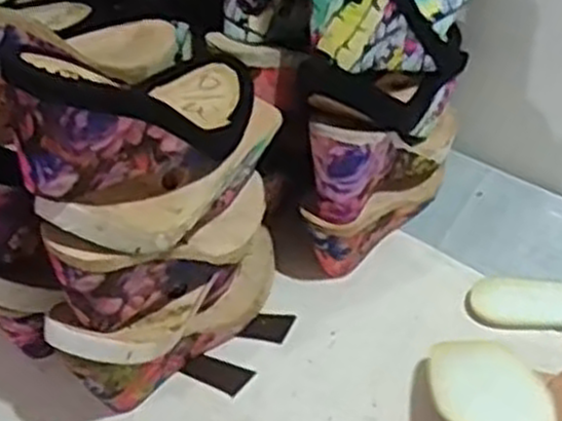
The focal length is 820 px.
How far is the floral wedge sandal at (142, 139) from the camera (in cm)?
56.5
